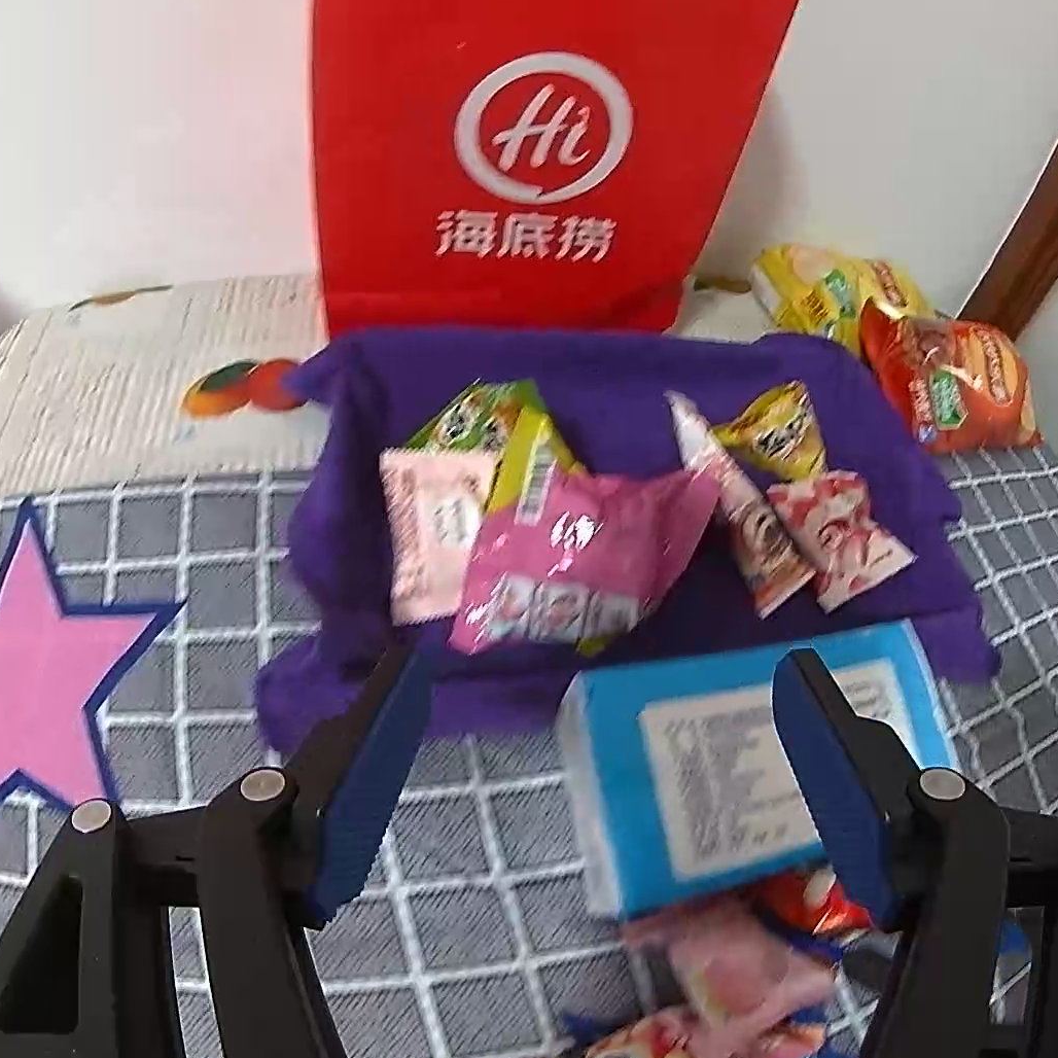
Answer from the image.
Query: If the arm picks up objects in order from the right of the image to the left, which does it grab first, the pink snack packet seen at <855, 554> or the pink panda packet seen at <587, 554>?
Result: the pink snack packet
Query: If you read the photo like a line of Hebrew text, does the pink snack packet seen at <855, 554> come after or before the middle?
Result: before
